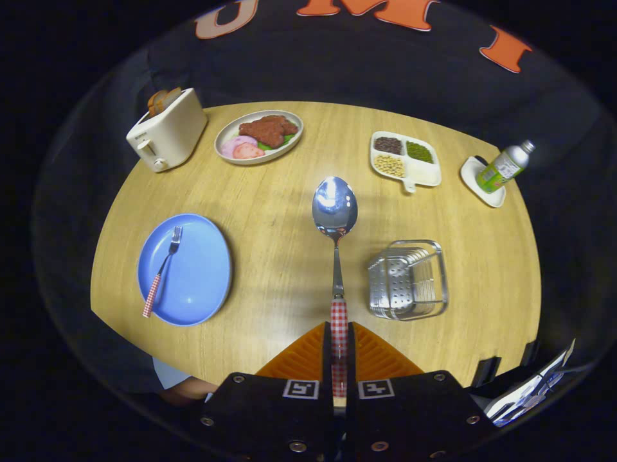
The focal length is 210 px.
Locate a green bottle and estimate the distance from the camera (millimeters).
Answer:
[504, 168], 260 millimeters

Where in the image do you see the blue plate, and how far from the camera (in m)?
(185, 268), 0.320 m

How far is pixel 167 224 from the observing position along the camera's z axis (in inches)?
13.26

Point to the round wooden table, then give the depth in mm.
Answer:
(283, 257), 321 mm

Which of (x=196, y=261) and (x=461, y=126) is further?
(x=461, y=126)

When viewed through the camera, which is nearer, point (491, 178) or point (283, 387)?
point (283, 387)

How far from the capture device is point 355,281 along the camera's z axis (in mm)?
296

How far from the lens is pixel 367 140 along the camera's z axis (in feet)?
1.38

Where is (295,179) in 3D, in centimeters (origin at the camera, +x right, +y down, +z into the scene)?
(-2.5, -11.0, 38.1)

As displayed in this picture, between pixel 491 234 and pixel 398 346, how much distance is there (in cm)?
31.7

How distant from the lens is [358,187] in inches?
14.25

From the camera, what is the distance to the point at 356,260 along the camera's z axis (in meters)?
0.31

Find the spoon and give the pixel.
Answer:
(335,212)

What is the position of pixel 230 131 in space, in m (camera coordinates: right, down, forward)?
(-0.208, -0.289, 0.454)

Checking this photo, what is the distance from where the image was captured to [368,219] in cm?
33.5

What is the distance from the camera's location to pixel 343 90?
1.690 ft

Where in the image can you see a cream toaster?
(165, 131)

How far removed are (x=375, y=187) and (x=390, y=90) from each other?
43.8 cm

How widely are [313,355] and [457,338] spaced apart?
309mm

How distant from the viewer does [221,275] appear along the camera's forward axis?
12.12 inches

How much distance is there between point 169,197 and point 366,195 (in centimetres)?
41.6

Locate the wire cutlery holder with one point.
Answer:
(408,280)

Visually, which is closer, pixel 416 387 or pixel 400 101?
pixel 416 387
